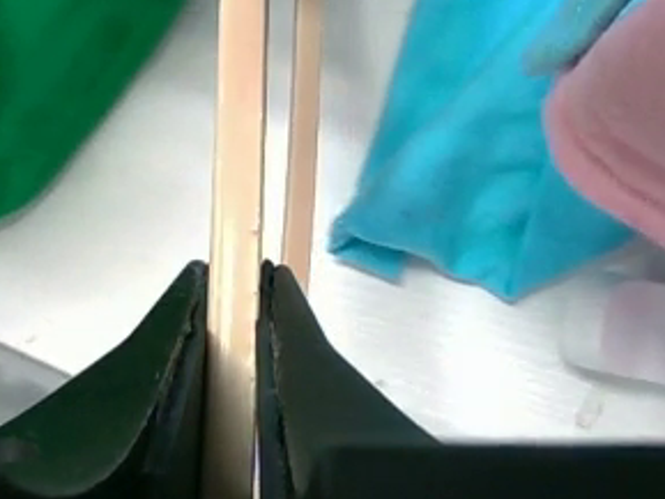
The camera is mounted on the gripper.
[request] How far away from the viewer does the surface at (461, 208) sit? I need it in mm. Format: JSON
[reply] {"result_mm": 290}
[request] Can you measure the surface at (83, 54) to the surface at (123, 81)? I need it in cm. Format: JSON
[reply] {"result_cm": 1.9}
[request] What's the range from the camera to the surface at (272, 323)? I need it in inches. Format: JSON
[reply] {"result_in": 4.5}
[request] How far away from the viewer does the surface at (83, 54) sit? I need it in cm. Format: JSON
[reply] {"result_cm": 33.8}
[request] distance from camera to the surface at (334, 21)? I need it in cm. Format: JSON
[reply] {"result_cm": 31.8}
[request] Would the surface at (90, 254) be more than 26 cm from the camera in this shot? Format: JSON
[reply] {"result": true}
